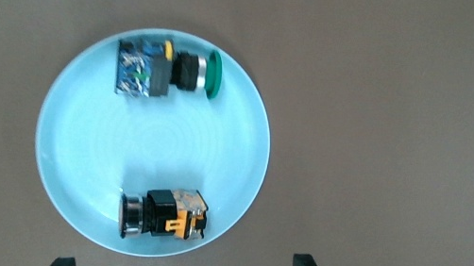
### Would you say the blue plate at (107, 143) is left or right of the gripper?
left

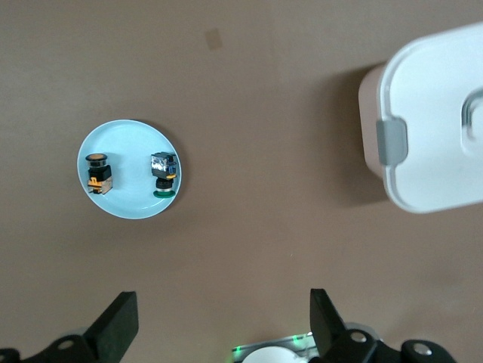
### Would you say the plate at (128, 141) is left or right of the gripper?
left

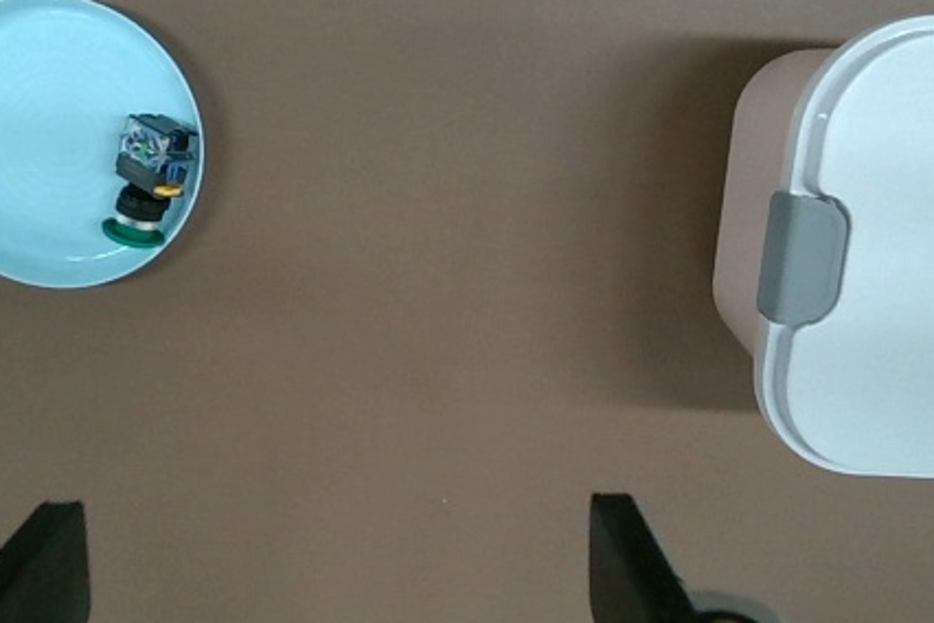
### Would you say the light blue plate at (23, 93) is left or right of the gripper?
left

